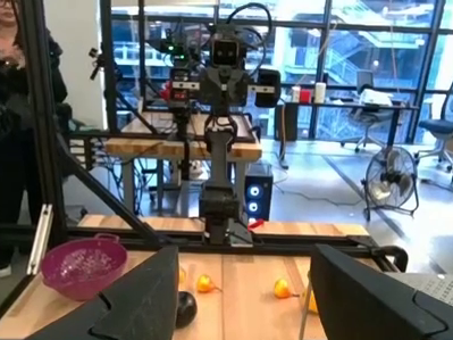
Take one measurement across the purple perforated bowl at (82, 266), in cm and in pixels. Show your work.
Actual span ≈ 14.2 cm
Edges: (44, 278), (126, 260)
Apparent span = √((126 − 44)² + (278 − 260)²) = 84 px
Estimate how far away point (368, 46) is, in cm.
452.0
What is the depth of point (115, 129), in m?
1.976
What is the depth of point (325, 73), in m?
4.626
